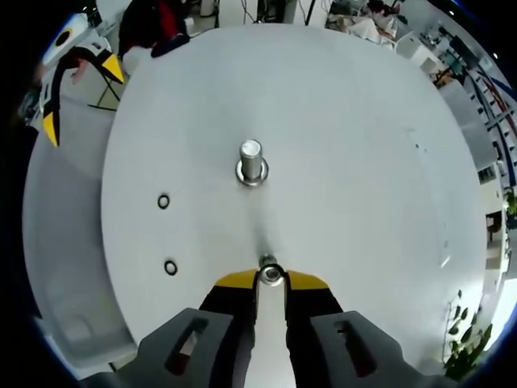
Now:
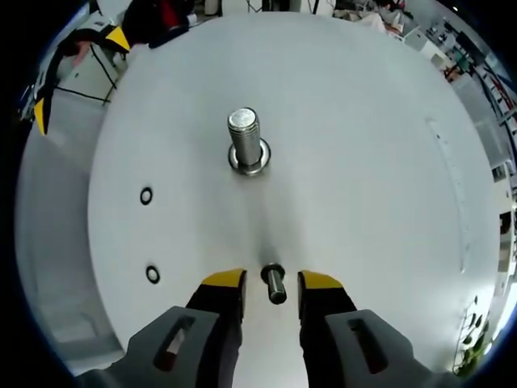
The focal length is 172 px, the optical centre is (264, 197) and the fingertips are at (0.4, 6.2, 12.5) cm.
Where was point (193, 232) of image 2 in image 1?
[207, 231]
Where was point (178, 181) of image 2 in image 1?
[192, 189]
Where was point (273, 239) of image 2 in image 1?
[271, 238]
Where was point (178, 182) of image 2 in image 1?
[191, 190]
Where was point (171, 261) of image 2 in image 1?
[187, 257]
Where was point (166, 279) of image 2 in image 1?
[182, 270]
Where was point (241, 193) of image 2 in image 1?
[246, 201]
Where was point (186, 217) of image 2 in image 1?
[200, 219]
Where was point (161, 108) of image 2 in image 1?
[169, 120]
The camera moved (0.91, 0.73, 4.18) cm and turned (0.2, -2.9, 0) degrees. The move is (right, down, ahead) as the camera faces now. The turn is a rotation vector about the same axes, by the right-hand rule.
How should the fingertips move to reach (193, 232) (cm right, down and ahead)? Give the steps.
Same point in image 1: (207, 231)
Lens distortion: too large to triangulate
Estimated depth ~ 14.1 cm
Right of the camera ~ -6.3 cm
Down from the camera ~ 3.1 cm
From the fingertips = (right, down, depth) - fingertips = (-6.3, 3.1, 14.1) - (0.4, 6.2, 12.5) = (-6.7, -3.1, 1.6) cm
Is that point where the fingertips would close? no
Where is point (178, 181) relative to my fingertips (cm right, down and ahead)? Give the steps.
Same point in image 1: (192, 189)
Lens distortion: too large to triangulate
Estimated depth ~ 15.2 cm
Right of the camera ~ -8.3 cm
Down from the camera ~ -1.6 cm
From the fingertips = (right, down, depth) - fingertips = (-8.3, -1.6, 15.2) - (0.4, 6.2, 12.5) = (-8.7, -7.8, 2.7) cm
Is that point where the fingertips would close? no
